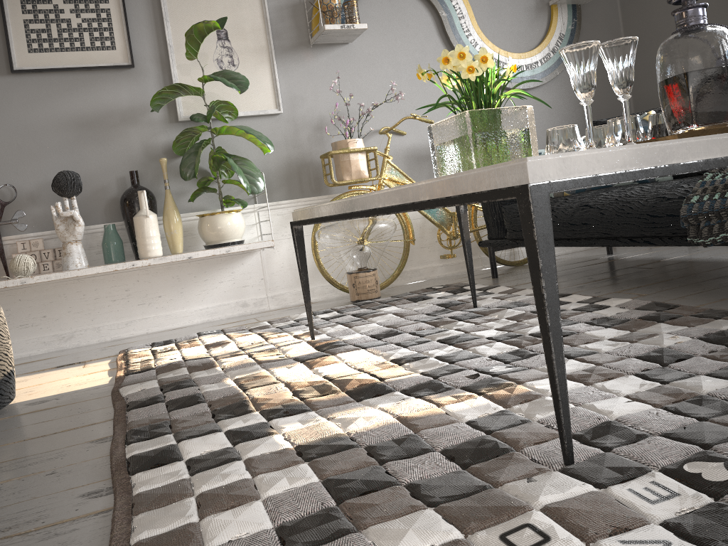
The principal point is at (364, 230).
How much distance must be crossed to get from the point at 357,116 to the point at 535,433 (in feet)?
9.25

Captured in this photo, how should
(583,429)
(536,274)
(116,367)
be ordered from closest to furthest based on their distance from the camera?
(536,274)
(583,429)
(116,367)

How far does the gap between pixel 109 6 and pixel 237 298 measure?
168 cm

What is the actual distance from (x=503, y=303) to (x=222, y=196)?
1.57 m

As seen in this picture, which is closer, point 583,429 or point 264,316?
point 583,429

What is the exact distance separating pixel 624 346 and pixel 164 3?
9.47 feet

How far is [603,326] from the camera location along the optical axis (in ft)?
6.33

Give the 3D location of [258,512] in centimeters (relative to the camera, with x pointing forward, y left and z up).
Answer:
(97, 16, -44)

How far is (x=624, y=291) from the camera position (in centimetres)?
255

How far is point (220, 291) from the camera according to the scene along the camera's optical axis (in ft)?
11.3

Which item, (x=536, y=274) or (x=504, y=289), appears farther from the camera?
(x=504, y=289)

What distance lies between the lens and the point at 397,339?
2.14 m

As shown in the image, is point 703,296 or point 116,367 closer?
point 703,296

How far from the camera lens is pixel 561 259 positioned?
3.93 metres

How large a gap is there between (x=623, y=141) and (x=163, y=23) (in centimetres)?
274

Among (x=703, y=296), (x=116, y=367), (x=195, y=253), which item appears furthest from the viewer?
(x=195, y=253)

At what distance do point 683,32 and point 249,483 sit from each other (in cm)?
121

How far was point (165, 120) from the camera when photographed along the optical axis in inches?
133

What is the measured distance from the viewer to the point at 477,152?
5.32 feet

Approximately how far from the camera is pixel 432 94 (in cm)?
396

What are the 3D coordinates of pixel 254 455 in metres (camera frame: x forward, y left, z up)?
(1.22, 0.21, -0.44)

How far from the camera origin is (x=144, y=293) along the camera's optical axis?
3313 mm

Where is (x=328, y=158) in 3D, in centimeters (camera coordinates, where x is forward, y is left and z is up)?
(344, 19, 39)
